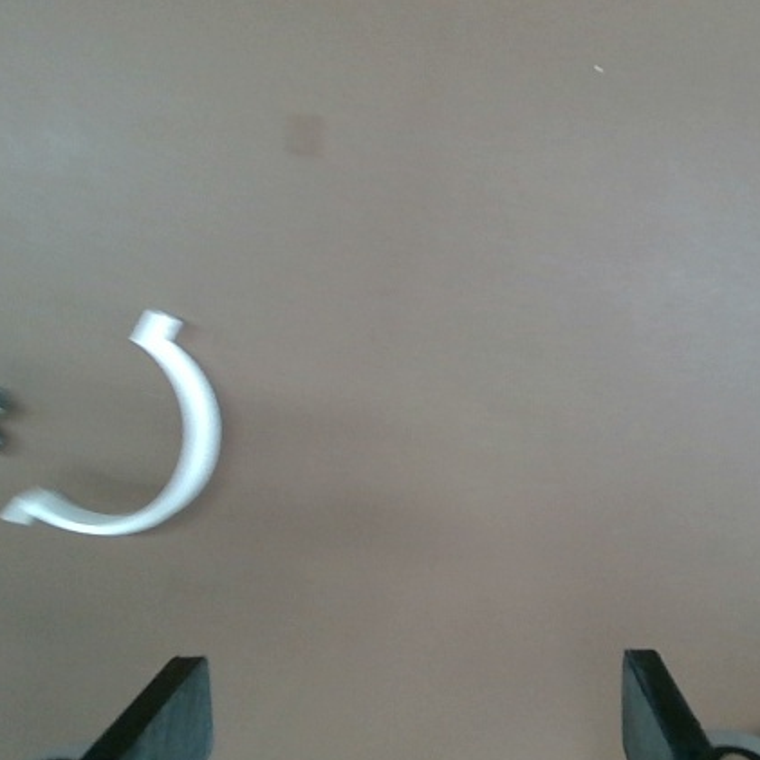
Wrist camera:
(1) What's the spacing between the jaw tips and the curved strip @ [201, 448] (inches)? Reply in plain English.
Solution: Straight-line range from the fingertips to the curved strip @ [201, 448]: 16.0 in.
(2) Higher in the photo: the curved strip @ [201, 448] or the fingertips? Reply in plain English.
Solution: In the photo, the curved strip @ [201, 448] appears higher than the fingertips.
